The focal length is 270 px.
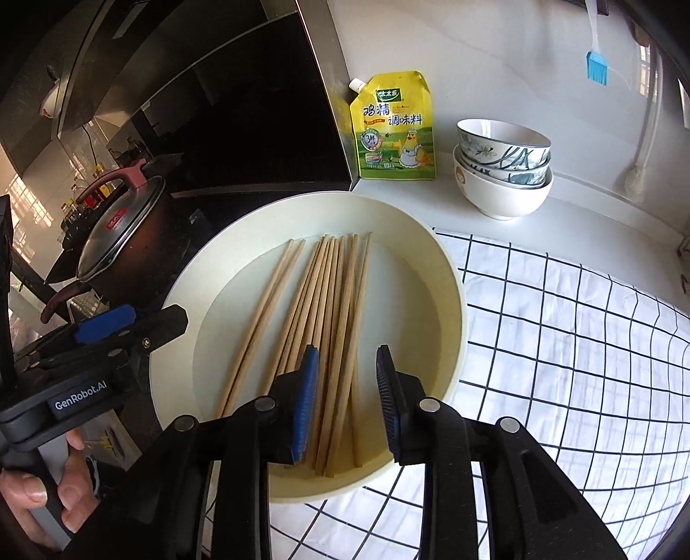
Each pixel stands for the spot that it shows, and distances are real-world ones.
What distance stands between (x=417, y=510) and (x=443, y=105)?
1.551 ft

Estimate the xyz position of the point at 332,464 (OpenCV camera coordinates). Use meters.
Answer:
(-0.011, 0.131, 0.173)

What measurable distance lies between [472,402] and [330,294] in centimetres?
16.9

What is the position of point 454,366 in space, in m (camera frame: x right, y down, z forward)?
(0.065, 0.044, 0.147)

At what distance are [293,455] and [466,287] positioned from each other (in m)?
0.245

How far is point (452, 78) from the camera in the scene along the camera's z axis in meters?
0.250

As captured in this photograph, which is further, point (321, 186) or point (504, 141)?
point (321, 186)

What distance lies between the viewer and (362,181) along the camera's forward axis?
41.1cm

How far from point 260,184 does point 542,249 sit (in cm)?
48.9

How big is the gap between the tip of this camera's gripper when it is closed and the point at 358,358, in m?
0.095

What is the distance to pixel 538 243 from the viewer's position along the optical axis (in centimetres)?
27.2

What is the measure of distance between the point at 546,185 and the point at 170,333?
1.212ft

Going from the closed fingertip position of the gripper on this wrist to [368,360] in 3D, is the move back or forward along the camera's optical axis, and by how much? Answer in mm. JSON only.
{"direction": "forward", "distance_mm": 89}

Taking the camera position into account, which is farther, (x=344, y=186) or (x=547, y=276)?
(x=344, y=186)

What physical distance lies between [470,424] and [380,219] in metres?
0.221

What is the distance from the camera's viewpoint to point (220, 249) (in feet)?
0.937

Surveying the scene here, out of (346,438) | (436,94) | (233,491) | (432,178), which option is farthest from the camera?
(432,178)

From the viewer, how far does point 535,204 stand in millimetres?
242

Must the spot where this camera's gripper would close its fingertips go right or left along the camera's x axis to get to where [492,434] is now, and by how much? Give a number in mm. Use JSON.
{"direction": "right", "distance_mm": 43}

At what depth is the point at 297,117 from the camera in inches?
12.49

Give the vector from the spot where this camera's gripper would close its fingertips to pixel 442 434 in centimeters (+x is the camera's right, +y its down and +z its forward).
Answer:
(2.5, 0.2, -6.7)

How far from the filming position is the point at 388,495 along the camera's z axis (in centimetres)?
17.1

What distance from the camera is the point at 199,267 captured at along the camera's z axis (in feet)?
0.892

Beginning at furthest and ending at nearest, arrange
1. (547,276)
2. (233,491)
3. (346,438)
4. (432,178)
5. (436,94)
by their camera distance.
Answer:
(432,178) → (436,94) → (547,276) → (346,438) → (233,491)

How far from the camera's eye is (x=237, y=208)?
464 millimetres

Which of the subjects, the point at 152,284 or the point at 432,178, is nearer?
the point at 152,284

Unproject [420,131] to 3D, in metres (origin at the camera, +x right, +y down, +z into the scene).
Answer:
(0.108, -0.237, 0.324)
